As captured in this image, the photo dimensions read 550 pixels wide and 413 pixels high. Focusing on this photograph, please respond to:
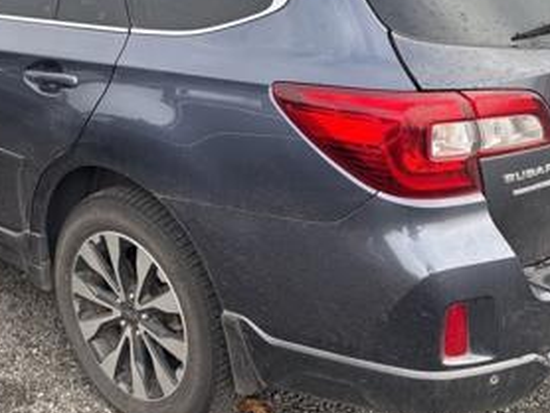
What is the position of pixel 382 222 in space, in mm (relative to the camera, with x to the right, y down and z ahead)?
(254, 36, 2223)

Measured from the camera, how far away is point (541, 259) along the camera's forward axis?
247 cm

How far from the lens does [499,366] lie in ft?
7.74

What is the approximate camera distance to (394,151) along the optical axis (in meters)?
2.19

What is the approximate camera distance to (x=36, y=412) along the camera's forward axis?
3076mm

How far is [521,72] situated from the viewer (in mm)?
2318

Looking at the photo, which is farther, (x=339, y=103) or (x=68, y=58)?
(x=68, y=58)

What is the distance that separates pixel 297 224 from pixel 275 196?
0.29ft

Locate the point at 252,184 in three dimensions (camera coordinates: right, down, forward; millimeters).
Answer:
(-60, -57, 2368)

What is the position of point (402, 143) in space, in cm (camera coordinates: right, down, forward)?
(30, -15, 218)

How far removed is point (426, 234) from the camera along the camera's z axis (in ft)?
7.26

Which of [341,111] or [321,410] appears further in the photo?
[321,410]

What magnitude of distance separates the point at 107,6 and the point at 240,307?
3.35 feet

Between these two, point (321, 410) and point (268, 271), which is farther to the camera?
point (321, 410)

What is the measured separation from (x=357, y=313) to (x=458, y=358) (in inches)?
10.4

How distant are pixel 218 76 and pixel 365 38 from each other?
0.41 metres

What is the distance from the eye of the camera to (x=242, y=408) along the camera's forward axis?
314cm

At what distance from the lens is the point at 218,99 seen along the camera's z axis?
7.89 ft

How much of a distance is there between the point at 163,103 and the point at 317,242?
60cm

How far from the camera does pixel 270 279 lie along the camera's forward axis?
2.42m

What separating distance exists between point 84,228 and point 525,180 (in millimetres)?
1358
